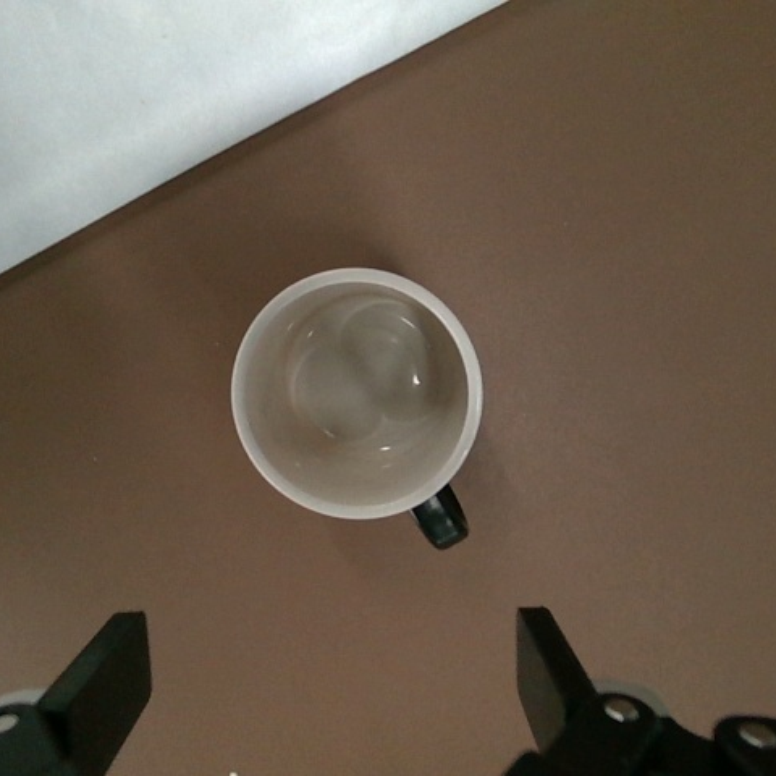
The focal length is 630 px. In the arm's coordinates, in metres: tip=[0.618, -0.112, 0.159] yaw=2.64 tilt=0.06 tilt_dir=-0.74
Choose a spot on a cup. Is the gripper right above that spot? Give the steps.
Cup: pixel (356, 375)
Spot straight below the gripper: (357, 525)
Error right in the picture ≈ -0.006 m
Error up in the picture ≈ 0.051 m
Picture right, in the arm's axes = (cos(yaw), sin(yaw)) = (cos(2.64), sin(2.64)) = (-0.877, 0.481)
Picture up, in the arm's axes = (-sin(yaw), cos(yaw)) = (-0.481, -0.877)
Move = error right × picture right + error up × picture up = -0.006 × (-0.877, 0.481) + 0.051 × (-0.481, -0.877) = (-0.019, -0.048) m
Goal = tip + move = (0.618, -0.112) + (-0.019, -0.048) = (0.599, -0.160) m
Distance to move = √((-0.019)² + (-0.048)²) = 0.052 m
Lined up (within 0.02 m)? 0.052 ≥ 0.02, so no
